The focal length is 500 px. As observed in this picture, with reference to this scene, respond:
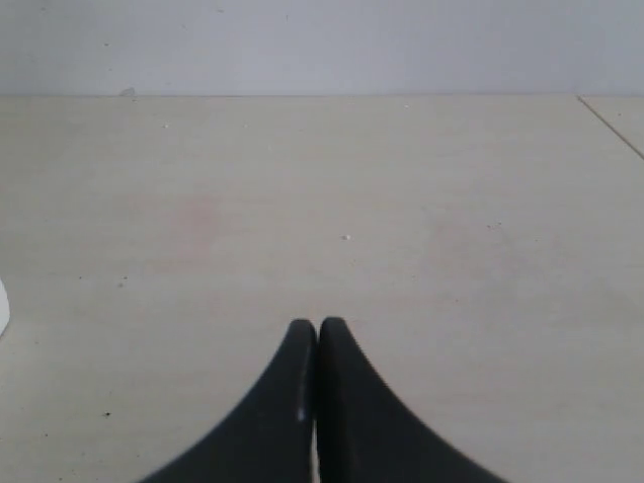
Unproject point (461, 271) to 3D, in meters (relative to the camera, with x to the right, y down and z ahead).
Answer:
(0.108, 0.023, 0.388)

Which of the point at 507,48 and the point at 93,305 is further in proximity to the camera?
the point at 507,48

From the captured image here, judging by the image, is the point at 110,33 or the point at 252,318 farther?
the point at 110,33

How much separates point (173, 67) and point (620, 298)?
560 mm

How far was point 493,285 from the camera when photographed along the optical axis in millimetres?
377

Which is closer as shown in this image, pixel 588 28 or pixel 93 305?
pixel 93 305

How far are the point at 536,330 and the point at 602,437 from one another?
7.8 cm

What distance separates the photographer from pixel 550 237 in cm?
42.2

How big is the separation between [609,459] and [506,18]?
0.516 metres

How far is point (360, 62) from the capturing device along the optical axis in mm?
639

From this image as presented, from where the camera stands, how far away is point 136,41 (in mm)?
619

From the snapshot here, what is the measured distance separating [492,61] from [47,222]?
54.6 centimetres

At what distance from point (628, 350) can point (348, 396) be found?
316mm

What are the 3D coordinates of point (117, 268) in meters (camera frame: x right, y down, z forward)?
(-0.158, 0.021, 0.391)

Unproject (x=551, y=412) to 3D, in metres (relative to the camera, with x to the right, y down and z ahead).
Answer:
(0.132, 0.098, 0.293)

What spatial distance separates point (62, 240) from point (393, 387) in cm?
29.7

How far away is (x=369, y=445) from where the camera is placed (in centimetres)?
6.9

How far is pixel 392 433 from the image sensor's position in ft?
0.237

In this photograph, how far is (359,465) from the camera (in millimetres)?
64

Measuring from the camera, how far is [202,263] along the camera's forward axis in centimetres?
39.5

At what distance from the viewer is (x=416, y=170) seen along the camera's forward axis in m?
0.510
